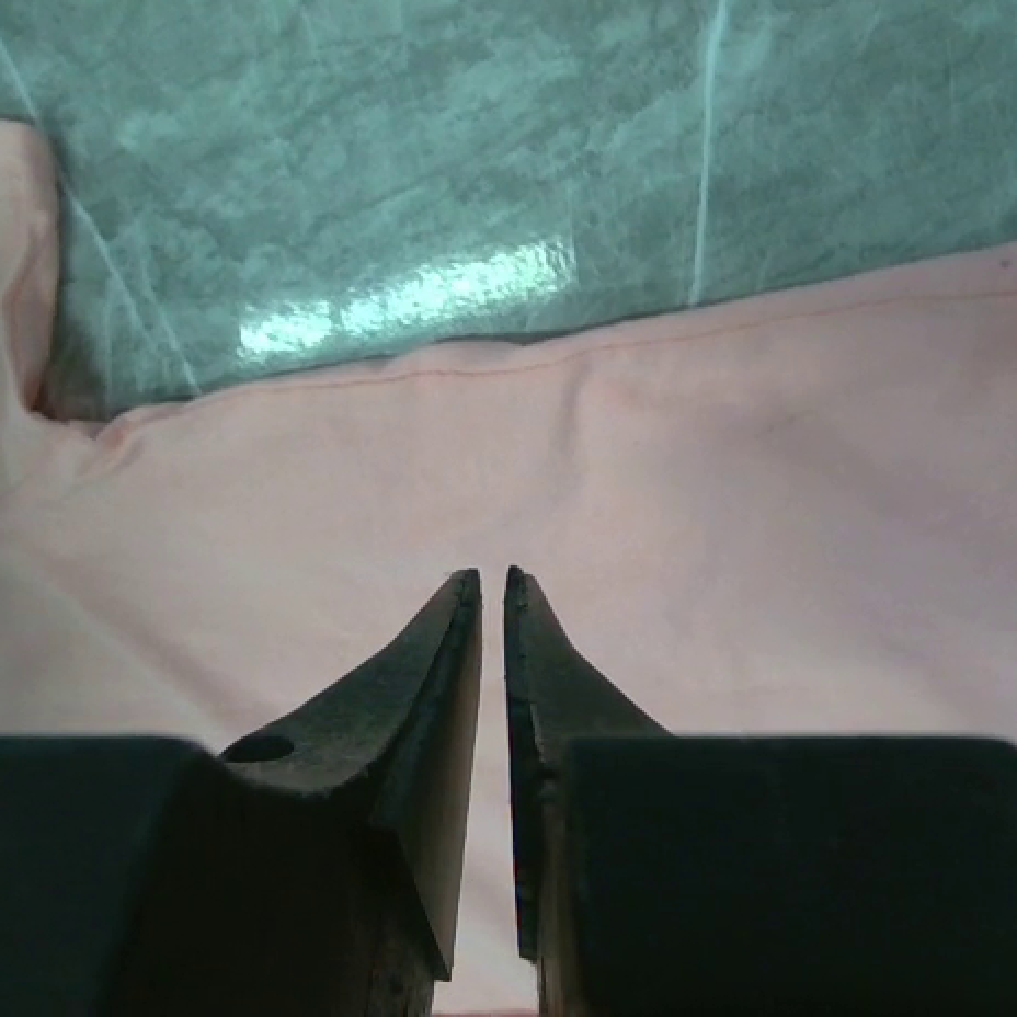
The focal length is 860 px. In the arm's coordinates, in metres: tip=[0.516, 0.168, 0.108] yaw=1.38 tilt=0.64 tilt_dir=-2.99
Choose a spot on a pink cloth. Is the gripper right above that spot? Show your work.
Pink cloth: at (895, 500)
Going straight down, the gripper lands at: (587, 465)
Error right in the image ≈ 0.079 m
Error up in the image ≈ -0.005 m
Image right, in the arm's axes = (cos(yaw), sin(yaw)) = (cos(1.38), sin(1.38)) = (0.190, 0.982)
Image up, in the arm's axes = (-sin(yaw), cos(yaw)) = (-0.982, 0.190)
Move = error right · image right + error up · image up = 0.079 · (0.190, 0.982) + (-0.005) · (-0.982, 0.190) = (0.020, 0.077) m
New position = tip + move = (0.516, 0.168) + (0.020, 0.077) = (0.536, 0.245) m
Length of the move = √(0.020² + 0.077²) = 0.080 m
Lined up (within 0.02 m)? 0.080 ≥ 0.02, so no
